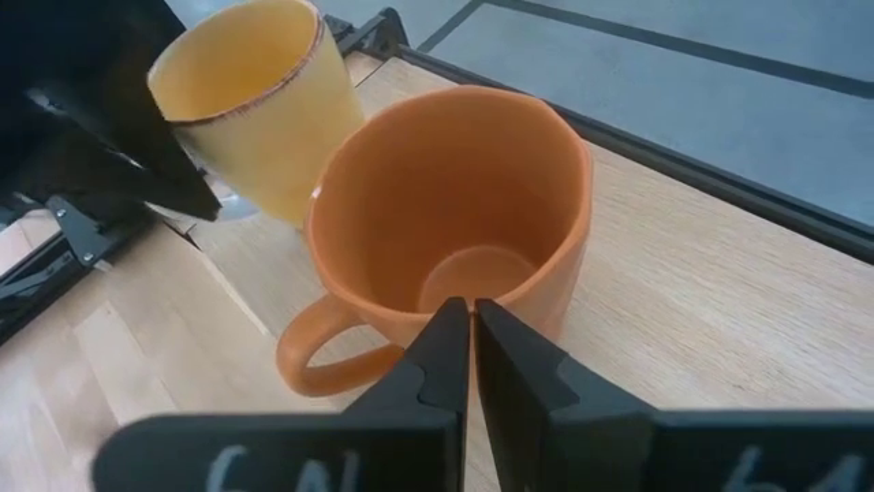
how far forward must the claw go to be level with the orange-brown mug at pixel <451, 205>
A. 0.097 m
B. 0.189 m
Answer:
A
